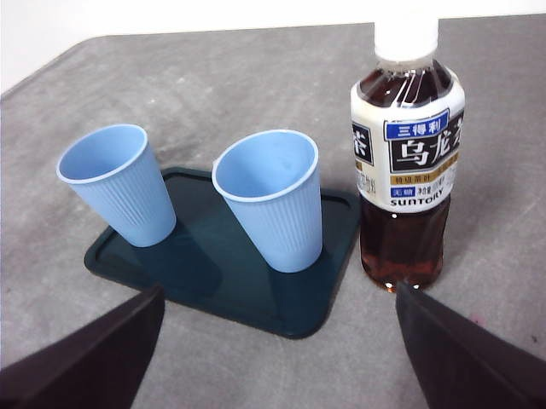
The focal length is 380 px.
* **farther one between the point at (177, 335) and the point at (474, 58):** the point at (474, 58)
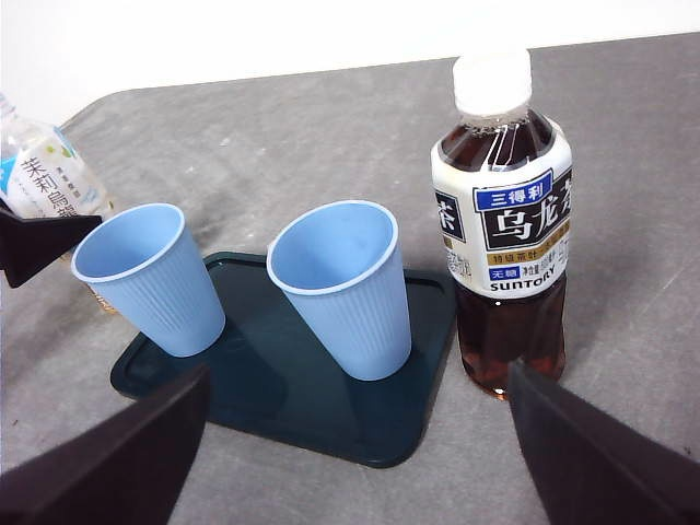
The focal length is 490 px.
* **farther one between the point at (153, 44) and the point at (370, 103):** the point at (153, 44)
